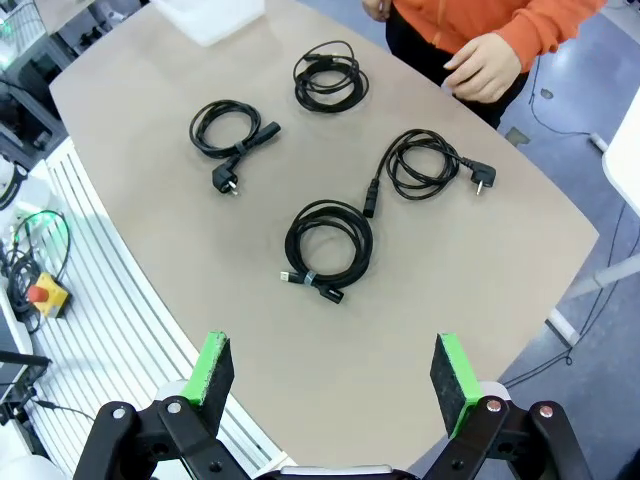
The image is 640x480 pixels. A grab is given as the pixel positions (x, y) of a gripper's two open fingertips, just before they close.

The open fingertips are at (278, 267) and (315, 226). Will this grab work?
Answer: No

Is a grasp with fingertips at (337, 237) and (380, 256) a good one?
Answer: Yes

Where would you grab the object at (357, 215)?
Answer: [[345, 246], [378, 238]]

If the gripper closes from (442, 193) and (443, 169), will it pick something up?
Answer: No

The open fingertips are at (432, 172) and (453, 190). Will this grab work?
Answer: Yes

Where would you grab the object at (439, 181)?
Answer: [[432, 174], [458, 183]]

